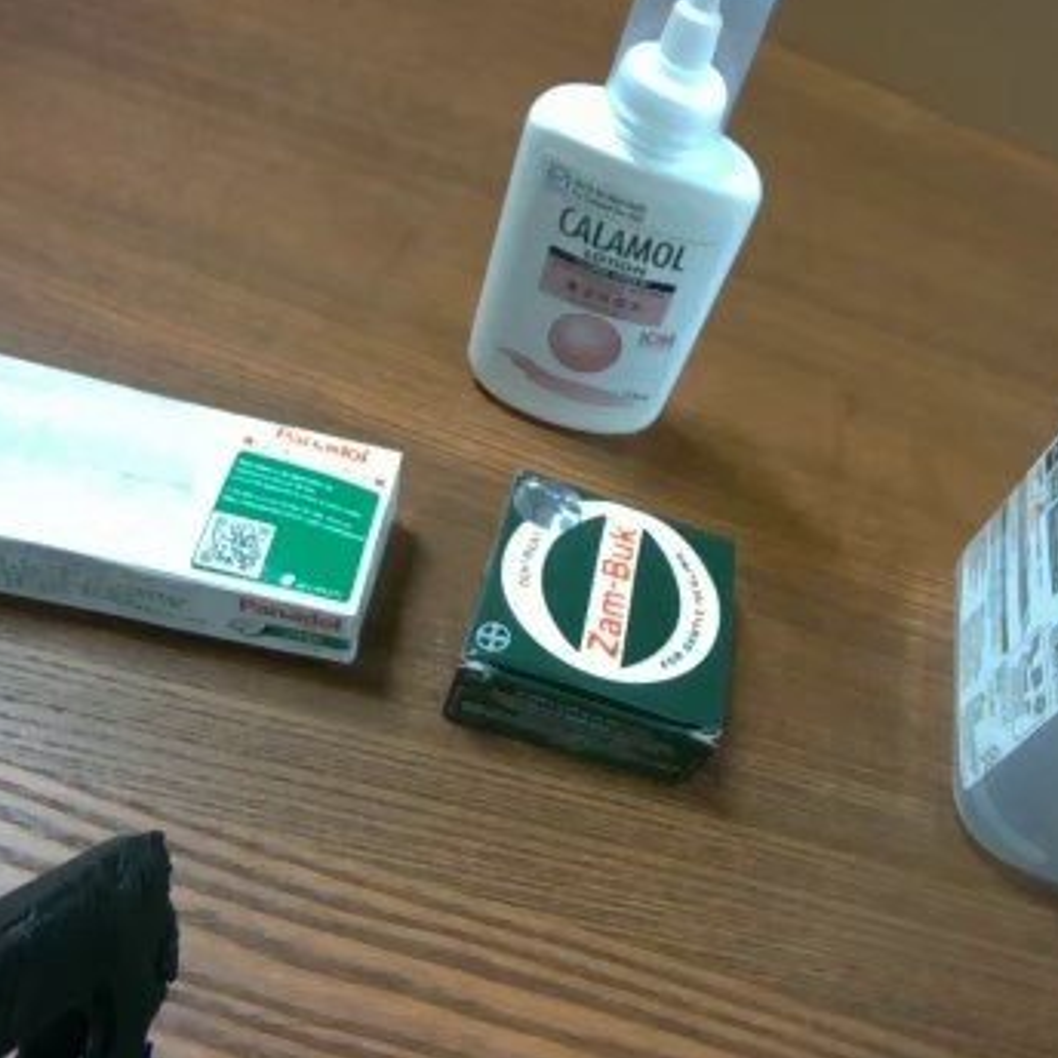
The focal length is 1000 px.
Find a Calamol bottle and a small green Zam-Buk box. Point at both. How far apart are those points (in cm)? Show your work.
Calamol bottle: pixel (635, 189), depth ~ 24.3 cm
Small green Zam-Buk box: pixel (601, 641), depth ~ 23.2 cm
Gap in the image plane ~ 10.9 cm
Depth gap = 24.3 - 23.2 = 1.1 cm
Distance = sqrt(gap in the image plane**2 + depth gap**2) = sqrt(10.9**2 + 1.1**2) = 11.0 cm
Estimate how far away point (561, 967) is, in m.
0.210
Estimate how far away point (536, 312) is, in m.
0.276
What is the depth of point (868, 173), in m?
0.491
